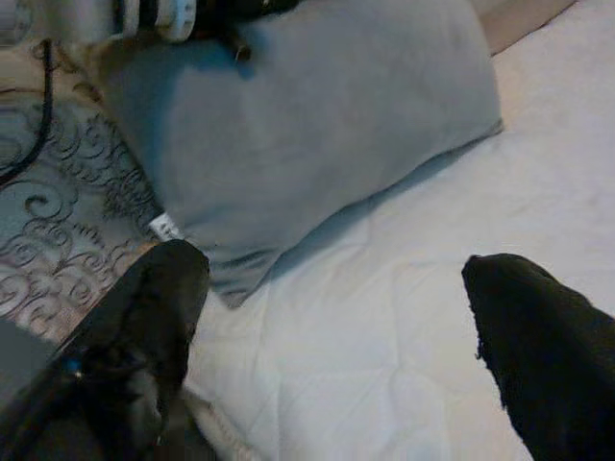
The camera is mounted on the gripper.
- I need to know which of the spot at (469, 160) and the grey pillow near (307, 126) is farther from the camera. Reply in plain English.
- From the camera's viewpoint, the farther of the spot at (469, 160) and the grey pillow near (307, 126) is the spot at (469, 160).
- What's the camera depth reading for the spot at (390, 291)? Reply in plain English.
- Looking through the camera, the spot at (390, 291) is about 11.7 inches away.
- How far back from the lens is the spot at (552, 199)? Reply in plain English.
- The estimated depth of the spot at (552, 199) from the camera is 13.8 inches.
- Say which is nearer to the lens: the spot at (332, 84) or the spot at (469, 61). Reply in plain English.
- Between the spot at (332, 84) and the spot at (469, 61), the one more in the foreground is the spot at (332, 84).
